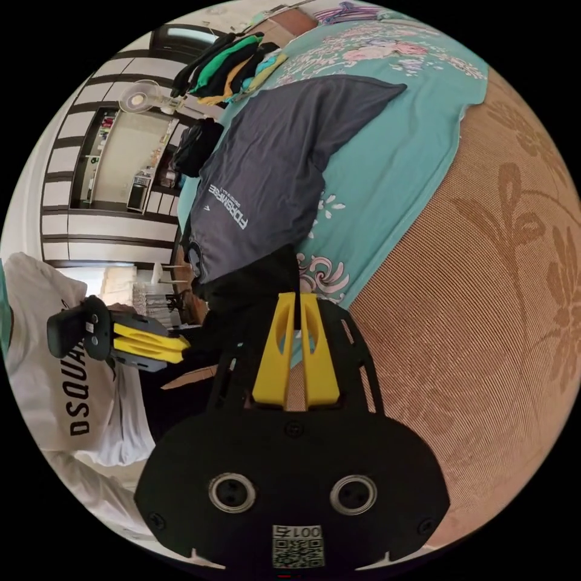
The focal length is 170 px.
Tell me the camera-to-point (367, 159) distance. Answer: 21.3 centimetres
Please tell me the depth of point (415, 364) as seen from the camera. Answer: 19.1 centimetres
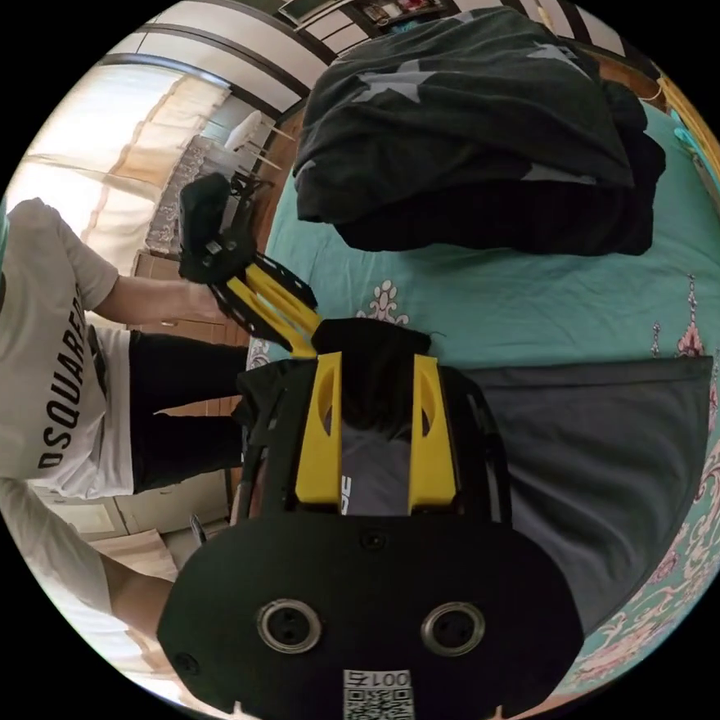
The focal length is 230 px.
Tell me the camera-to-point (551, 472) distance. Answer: 16.2 centimetres
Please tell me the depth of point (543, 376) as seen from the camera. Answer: 17.7 centimetres
